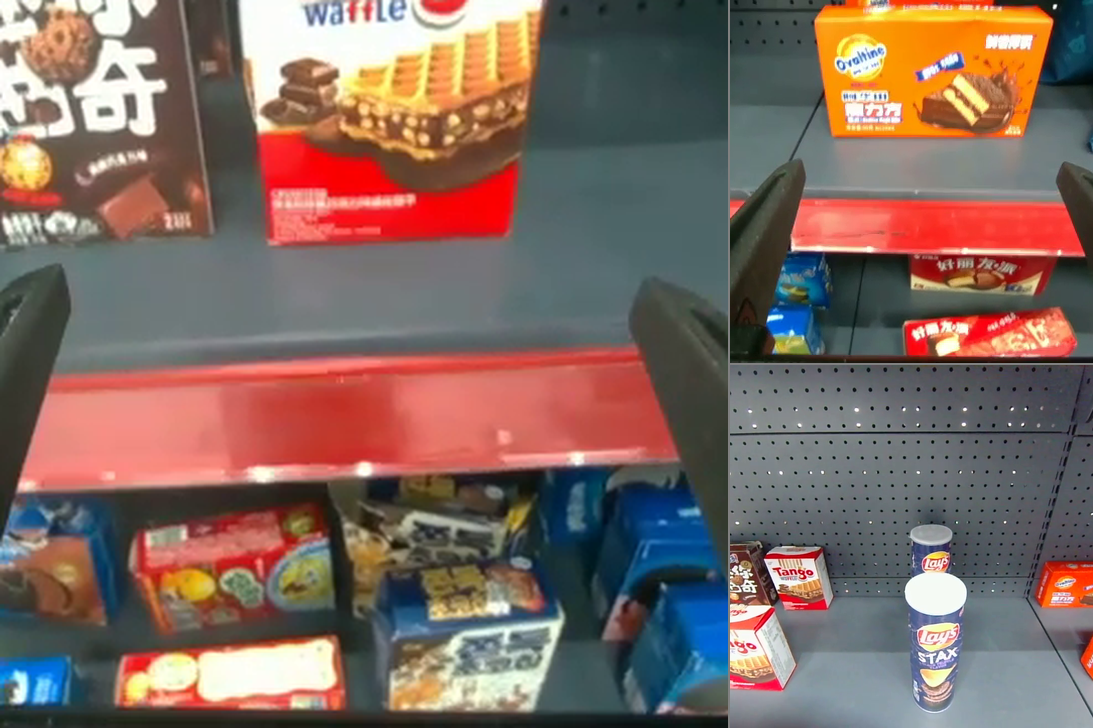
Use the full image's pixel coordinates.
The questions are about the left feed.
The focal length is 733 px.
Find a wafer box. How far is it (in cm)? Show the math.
Position in the image: (392, 76)
Opposite edges: (246, 88), (532, 88)
Span in the image = 532 − 246 = 286 px
True span ≈ 10.0 cm
Depth = focal length × true span ÷ span in the image = 733 × 10.0 ÷ 286 = 25.6 cm
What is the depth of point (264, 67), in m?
0.249
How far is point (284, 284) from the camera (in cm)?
27.6
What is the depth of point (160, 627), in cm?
58.5
